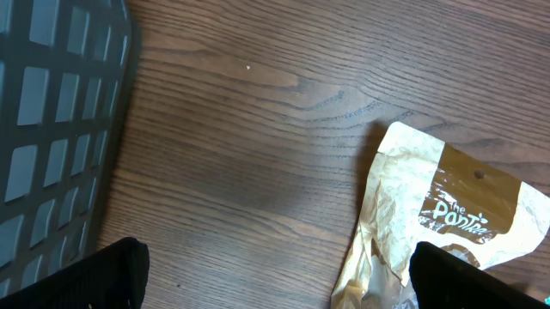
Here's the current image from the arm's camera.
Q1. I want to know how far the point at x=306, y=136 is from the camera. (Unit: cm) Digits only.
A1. 24.6

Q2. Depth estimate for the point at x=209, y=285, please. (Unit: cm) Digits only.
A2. 26.8

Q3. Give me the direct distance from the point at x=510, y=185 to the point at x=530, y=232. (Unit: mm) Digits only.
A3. 40

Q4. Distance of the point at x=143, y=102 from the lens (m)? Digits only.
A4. 0.244

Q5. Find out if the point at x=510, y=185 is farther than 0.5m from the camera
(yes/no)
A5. No

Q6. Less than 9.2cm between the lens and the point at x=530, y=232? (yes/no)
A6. No

